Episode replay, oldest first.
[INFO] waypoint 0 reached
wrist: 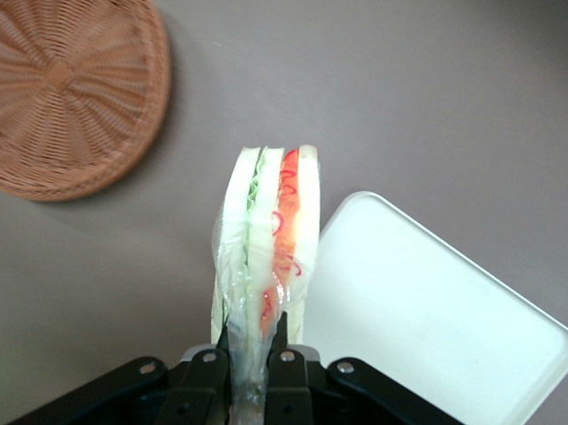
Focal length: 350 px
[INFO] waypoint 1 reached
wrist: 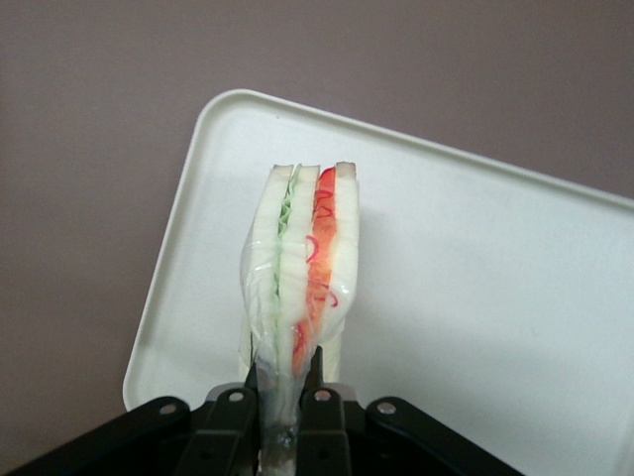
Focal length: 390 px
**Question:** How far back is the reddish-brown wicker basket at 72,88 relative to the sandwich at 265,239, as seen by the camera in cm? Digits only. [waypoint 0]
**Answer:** 25.5

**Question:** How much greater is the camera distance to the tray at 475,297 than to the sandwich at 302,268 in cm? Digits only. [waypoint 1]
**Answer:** 11.1

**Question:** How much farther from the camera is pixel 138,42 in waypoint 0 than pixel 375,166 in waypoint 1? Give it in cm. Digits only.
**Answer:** 13.3

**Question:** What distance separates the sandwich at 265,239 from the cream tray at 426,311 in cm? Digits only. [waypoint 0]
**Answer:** 36.9

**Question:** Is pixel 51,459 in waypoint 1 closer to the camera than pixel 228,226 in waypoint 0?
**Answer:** yes

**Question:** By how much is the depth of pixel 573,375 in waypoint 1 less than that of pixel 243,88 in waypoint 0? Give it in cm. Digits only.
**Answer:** 16.0

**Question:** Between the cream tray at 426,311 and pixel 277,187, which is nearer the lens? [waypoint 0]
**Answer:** pixel 277,187

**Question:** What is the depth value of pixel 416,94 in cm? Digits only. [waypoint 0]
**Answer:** 43.3

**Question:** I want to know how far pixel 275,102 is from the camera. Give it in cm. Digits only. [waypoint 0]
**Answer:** 43.7

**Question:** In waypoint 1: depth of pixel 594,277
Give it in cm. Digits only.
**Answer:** 27.2

